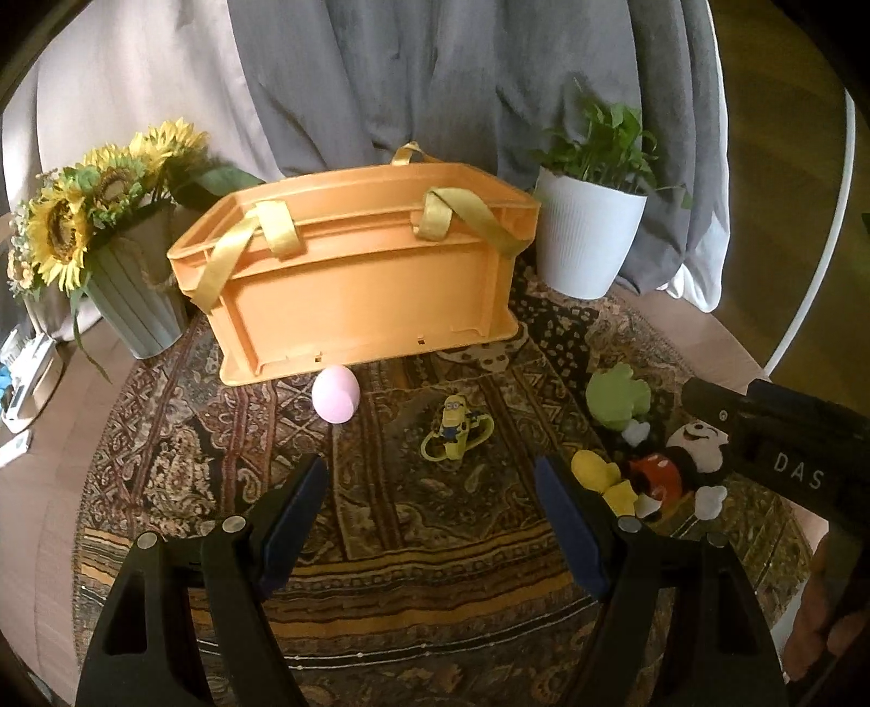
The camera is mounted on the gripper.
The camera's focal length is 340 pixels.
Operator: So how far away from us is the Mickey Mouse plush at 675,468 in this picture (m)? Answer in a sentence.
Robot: The camera sees the Mickey Mouse plush at 675,468 at a depth of 0.176 metres.
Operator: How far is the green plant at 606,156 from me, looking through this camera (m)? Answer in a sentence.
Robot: Seen from the camera, the green plant at 606,156 lies at a depth of 0.283 metres.
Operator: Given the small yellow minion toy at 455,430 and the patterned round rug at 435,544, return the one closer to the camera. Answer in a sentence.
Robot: Of the small yellow minion toy at 455,430 and the patterned round rug at 435,544, the camera is closer to the patterned round rug.
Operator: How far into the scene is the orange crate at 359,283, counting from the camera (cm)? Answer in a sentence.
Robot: In camera coordinates, the orange crate at 359,283 has a depth of 25.0 centimetres.
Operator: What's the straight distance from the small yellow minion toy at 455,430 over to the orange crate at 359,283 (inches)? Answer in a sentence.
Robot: As the crow flies, the small yellow minion toy at 455,430 to the orange crate at 359,283 is 5.2 inches.
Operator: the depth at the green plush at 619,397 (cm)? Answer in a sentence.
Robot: The distance from the camera to the green plush at 619,397 is 23.9 centimetres.
